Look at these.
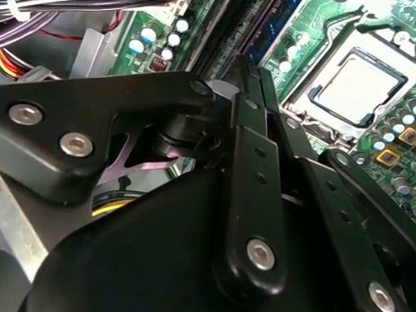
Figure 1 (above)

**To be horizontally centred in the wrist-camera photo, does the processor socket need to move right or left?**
left

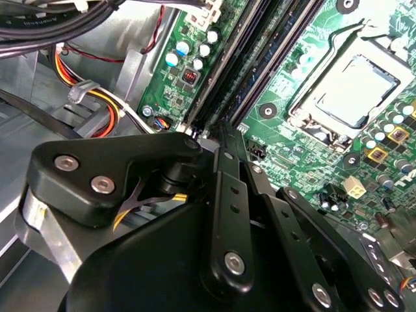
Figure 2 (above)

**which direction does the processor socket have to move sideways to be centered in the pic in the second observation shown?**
left

